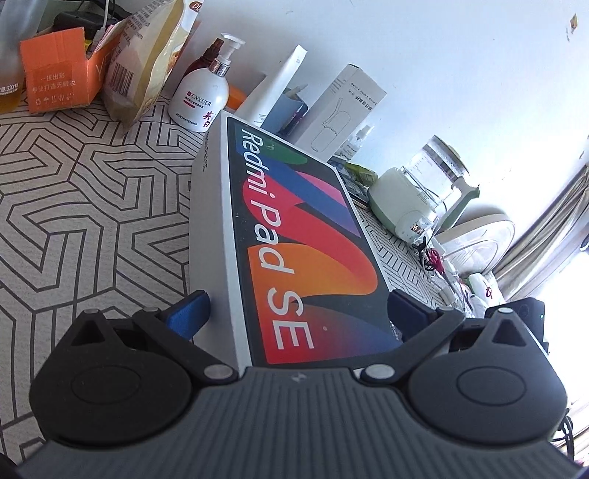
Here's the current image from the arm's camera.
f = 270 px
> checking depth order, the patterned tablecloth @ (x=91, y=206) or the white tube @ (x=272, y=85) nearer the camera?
The closer one is the patterned tablecloth.
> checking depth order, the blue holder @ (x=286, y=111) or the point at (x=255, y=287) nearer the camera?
The closer one is the point at (x=255, y=287).
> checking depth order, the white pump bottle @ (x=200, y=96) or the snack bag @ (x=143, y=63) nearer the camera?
The closer one is the snack bag.
